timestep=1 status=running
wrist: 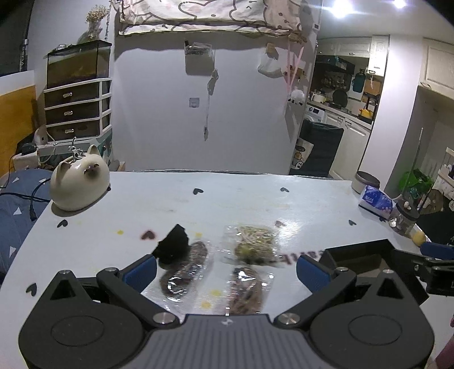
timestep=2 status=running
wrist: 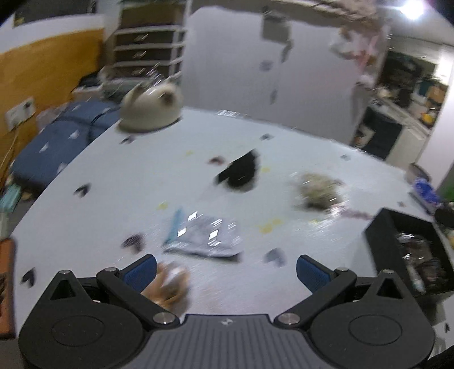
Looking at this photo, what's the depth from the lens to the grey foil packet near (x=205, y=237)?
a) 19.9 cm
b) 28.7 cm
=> b) 28.7 cm
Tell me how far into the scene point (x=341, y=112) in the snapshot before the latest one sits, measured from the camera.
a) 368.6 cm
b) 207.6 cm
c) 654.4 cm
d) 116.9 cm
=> b) 207.6 cm
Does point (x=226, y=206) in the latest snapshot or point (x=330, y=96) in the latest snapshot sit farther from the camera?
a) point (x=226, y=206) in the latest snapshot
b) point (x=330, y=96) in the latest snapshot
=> b) point (x=330, y=96) in the latest snapshot
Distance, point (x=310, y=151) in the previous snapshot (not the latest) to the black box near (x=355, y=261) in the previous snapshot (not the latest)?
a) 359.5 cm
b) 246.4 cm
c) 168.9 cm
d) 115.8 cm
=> d) 115.8 cm
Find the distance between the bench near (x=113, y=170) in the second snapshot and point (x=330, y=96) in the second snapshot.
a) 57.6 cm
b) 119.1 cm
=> b) 119.1 cm
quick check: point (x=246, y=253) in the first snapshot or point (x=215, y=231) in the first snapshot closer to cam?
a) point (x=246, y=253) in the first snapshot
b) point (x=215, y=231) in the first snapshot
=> a) point (x=246, y=253) in the first snapshot
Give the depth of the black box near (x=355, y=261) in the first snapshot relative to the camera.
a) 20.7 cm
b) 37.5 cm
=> b) 37.5 cm
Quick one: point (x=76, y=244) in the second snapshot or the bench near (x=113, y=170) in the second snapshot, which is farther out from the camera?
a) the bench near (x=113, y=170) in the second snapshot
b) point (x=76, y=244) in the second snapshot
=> a) the bench near (x=113, y=170) in the second snapshot
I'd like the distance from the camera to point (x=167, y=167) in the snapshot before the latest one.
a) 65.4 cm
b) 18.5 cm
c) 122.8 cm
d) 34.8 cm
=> c) 122.8 cm
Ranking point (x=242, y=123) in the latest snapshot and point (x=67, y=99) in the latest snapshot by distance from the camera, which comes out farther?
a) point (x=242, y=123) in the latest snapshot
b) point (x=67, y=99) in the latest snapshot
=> b) point (x=67, y=99) in the latest snapshot
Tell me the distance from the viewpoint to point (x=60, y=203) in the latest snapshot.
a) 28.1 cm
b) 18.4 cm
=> a) 28.1 cm
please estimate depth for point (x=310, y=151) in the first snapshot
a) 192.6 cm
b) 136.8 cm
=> b) 136.8 cm
